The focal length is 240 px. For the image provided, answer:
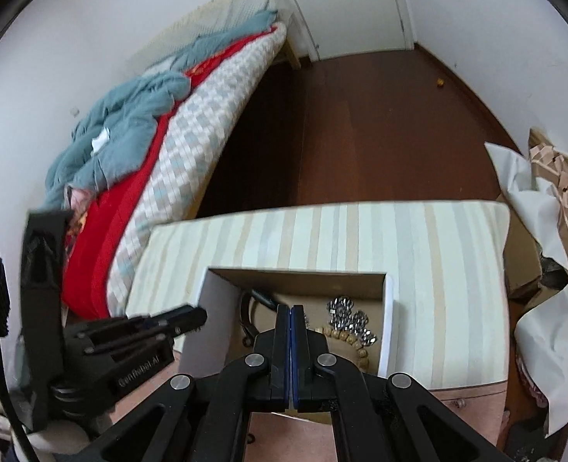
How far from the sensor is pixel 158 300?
338 mm

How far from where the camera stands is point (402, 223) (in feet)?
0.842

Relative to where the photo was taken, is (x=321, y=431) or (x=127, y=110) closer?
(x=321, y=431)

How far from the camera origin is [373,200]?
809 millimetres

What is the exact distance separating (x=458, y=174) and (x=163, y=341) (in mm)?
1006

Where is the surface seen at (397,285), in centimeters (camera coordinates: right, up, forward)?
(11.8, -5.5, 22.4)

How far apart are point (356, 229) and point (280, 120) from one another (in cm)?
123.0

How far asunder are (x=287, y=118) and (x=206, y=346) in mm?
1339

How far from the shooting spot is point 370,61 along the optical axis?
4.721 feet

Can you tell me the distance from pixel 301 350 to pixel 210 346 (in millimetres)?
187

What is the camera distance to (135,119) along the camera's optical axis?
564 millimetres

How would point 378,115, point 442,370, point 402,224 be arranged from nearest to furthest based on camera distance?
point 442,370 < point 402,224 < point 378,115

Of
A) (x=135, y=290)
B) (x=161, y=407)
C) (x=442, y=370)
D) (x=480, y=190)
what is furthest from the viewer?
(x=480, y=190)

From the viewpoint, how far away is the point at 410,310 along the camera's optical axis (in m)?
0.206

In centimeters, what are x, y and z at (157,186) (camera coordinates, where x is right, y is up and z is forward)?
(-28.8, 10.5, 48.6)

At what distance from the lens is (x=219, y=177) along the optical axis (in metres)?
1.216

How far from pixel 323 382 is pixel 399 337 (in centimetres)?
17.3

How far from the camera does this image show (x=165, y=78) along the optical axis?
2.246 feet

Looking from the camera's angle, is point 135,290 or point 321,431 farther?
point 135,290

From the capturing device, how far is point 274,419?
193mm

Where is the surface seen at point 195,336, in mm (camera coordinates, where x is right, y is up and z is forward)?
(-89, -103, 210)

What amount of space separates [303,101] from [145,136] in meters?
1.095
